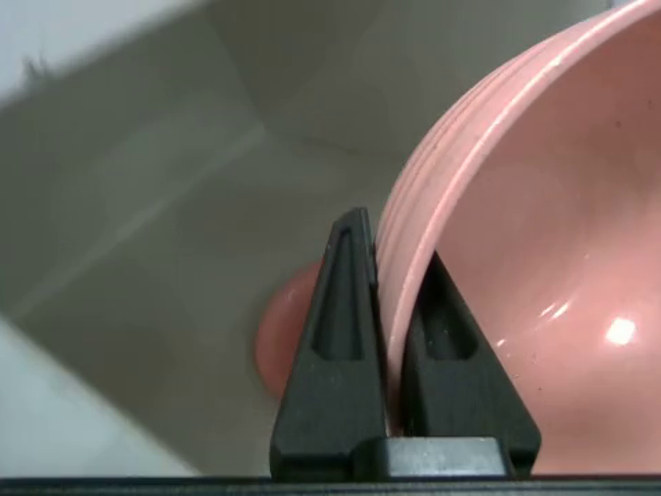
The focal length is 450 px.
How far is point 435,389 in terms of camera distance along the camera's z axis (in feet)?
0.230

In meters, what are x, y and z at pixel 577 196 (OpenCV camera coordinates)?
(0.082, -0.017, 0.148)

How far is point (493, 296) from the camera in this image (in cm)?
15.1

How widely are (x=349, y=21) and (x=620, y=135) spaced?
377mm

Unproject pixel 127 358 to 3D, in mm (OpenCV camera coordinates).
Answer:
(-192, 105, 428)

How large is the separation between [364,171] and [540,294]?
1.397 ft

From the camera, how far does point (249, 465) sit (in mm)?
343

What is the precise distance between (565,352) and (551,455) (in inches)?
1.37

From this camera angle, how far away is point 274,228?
526 mm

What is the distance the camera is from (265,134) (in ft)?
2.149

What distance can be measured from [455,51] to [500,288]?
0.309 metres

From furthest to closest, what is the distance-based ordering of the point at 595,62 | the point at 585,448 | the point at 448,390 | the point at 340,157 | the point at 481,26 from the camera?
the point at 340,157
the point at 481,26
the point at 585,448
the point at 595,62
the point at 448,390

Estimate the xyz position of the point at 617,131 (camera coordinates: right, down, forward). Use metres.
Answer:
(0.088, -0.036, 0.135)

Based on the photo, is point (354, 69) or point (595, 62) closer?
point (595, 62)

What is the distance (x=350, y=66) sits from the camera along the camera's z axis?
0.490 m

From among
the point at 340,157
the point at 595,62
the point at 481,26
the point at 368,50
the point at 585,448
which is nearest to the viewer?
the point at 595,62

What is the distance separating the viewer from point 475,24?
1.195 ft

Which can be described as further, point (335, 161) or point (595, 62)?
point (335, 161)

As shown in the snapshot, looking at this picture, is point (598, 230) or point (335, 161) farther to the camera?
point (335, 161)

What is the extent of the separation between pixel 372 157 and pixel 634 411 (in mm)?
449

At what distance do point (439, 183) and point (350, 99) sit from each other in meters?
0.466

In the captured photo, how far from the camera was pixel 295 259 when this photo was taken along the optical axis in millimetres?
477

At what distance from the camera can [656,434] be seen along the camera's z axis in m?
0.140
